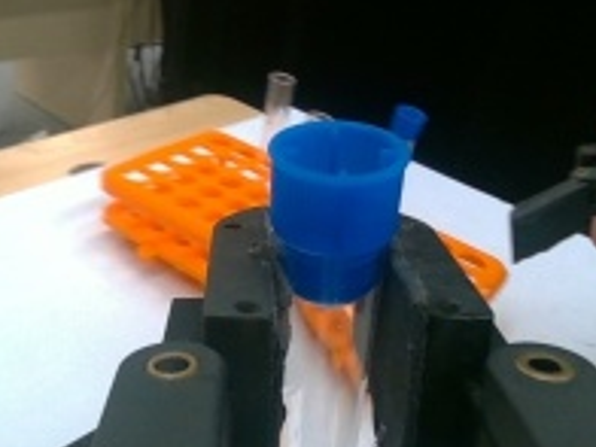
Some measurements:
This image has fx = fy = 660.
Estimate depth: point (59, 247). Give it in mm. ~427 mm
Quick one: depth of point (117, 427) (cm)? ~6.1 cm
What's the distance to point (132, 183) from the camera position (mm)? ~419 mm
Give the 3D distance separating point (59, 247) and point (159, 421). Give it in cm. ~39.3 cm
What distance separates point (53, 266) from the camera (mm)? ~409 mm
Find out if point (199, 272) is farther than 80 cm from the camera no
